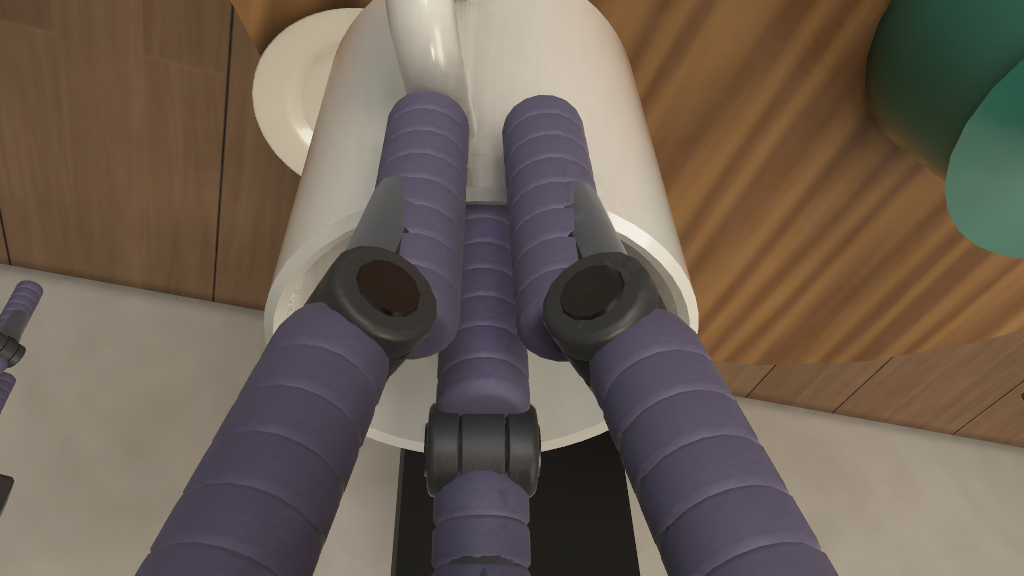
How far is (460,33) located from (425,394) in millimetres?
90

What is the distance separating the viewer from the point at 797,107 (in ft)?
2.359

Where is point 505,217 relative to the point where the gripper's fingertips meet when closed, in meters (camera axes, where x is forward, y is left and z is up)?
(0.004, -0.003, -0.004)

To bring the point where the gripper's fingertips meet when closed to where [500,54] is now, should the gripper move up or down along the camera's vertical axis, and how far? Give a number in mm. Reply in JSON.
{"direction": "up", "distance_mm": 32}

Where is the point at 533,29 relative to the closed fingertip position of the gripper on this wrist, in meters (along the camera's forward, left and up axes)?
(0.040, -0.009, 0.040)

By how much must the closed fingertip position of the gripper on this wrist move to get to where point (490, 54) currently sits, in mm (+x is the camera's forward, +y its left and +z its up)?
(30, 0, 32)

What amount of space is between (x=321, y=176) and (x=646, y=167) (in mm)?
66

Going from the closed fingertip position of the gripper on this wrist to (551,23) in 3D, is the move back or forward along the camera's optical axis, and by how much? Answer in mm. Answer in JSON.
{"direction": "forward", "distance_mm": 45}

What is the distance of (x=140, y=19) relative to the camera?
4.770 feet

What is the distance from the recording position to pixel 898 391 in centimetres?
241.3

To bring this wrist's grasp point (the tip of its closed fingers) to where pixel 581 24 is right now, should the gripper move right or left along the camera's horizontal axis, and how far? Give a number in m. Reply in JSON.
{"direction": "right", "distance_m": 0.021}

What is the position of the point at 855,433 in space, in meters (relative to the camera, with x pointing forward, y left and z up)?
(2.463, -1.101, -0.466)

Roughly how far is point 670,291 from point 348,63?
0.091 metres

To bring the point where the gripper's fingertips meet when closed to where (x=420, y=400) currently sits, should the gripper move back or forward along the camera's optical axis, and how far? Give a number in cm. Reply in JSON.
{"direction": "forward", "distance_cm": 6.9}

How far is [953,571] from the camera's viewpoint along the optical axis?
2.202 m

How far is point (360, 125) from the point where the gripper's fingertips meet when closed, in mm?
38

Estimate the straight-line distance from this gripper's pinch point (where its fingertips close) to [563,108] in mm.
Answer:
19

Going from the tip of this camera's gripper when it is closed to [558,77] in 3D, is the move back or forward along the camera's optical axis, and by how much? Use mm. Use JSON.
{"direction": "forward", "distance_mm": 29}

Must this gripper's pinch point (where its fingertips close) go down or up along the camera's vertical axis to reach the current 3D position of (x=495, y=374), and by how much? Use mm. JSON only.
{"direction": "down", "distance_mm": 29}

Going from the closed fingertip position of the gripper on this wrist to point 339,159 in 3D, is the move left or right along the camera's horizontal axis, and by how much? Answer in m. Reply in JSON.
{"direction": "left", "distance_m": 0.029}
